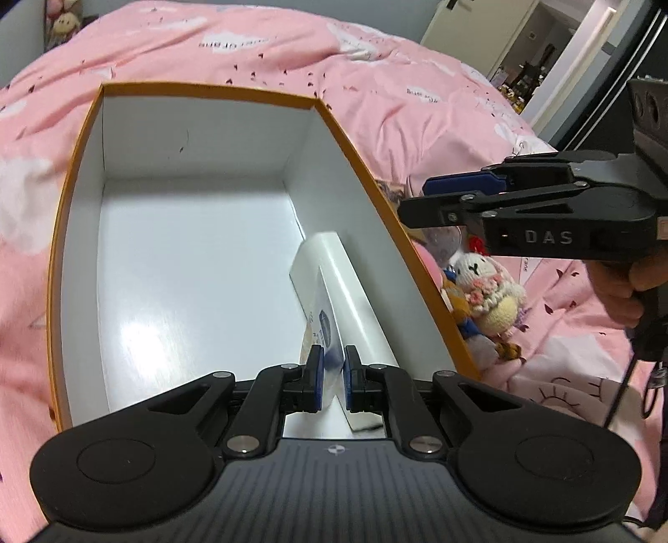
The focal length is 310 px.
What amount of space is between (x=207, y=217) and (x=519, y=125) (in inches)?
44.99

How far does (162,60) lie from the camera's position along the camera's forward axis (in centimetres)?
39.0

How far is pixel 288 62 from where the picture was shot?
1.672ft

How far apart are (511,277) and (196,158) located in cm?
40.1

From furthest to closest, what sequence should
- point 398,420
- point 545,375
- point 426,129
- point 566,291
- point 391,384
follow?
point 426,129, point 566,291, point 545,375, point 391,384, point 398,420

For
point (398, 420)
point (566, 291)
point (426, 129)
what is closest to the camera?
point (398, 420)

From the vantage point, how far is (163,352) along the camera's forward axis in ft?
0.673

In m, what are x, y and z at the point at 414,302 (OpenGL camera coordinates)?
(0.056, -0.016, -0.214)

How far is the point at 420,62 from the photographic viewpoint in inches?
38.64

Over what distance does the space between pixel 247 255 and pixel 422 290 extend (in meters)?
0.166

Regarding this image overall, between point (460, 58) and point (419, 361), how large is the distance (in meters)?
2.588

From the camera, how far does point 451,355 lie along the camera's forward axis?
0.632ft

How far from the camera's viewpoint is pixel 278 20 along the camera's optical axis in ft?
1.917

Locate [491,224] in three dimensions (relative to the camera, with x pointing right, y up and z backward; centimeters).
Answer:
(6.6, 2.3, -11.8)

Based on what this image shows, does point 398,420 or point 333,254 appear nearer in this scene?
point 398,420

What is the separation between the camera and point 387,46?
2.894ft

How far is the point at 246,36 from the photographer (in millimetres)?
528

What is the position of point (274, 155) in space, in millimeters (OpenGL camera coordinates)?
(-69, 140, -328)

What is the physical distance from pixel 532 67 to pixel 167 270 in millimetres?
5184

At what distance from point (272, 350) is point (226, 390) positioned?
168mm

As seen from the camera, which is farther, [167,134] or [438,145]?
[438,145]

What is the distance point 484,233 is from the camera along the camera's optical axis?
0.404 feet

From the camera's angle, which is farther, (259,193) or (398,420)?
(259,193)
